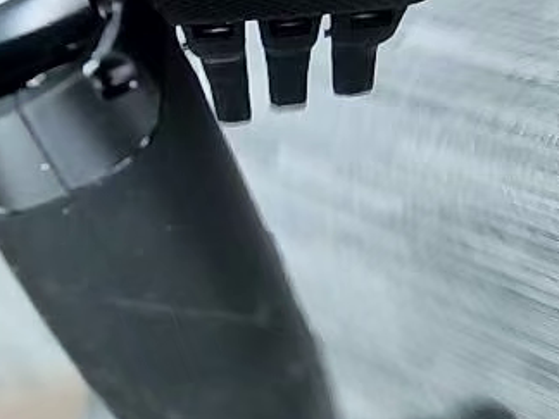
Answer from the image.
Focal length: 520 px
Query: Please tell me whether the spot at (285, 181) or the spot at (37, 138) is farther from the camera. Answer in a sentence.
Result: The spot at (285, 181) lies farther out.
Query: Please tell me whether the spot at (28, 411) or the spot at (458, 309) is farther from the camera. Answer in a sentence.
Result: The spot at (28, 411) lies farther out.
Query: Not the pixel distance, the real one: how far is the spot at (285, 181) from the spot at (28, 411)? Roughly is fine. Answer in a sentence.
Result: I get 17in.
